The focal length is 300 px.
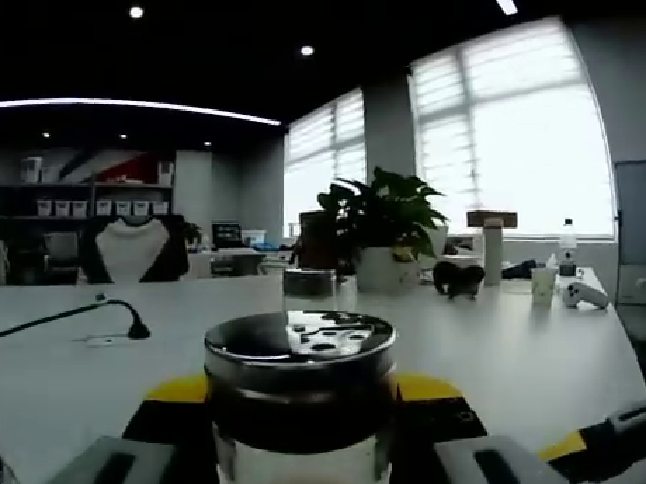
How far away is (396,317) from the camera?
22.21 inches

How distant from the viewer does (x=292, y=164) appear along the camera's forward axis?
13.566 ft

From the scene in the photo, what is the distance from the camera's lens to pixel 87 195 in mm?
3595

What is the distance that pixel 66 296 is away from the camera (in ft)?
1.80

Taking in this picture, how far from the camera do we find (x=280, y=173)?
172.53 inches

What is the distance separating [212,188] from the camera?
192.94 inches

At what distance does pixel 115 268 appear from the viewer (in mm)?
897

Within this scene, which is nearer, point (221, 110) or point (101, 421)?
point (101, 421)

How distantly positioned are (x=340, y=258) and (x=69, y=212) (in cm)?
464.9

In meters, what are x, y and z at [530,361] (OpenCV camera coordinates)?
(0.271, 0.152, 0.290)

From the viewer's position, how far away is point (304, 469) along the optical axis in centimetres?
6.7

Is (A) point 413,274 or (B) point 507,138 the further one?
(B) point 507,138

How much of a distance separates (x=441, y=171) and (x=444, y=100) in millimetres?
669

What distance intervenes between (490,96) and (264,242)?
2.99 m

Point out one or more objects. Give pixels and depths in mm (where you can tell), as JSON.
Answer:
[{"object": "black cable", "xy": [30, 321]}, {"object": "seasoning bottle", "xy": [297, 368]}, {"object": "potted plant", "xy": [389, 227], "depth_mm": 838}]

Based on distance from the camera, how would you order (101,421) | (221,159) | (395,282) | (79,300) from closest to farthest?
(101,421) < (79,300) < (395,282) < (221,159)

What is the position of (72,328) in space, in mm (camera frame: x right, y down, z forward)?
(-420, 147, 348)

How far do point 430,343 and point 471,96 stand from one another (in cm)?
241.4
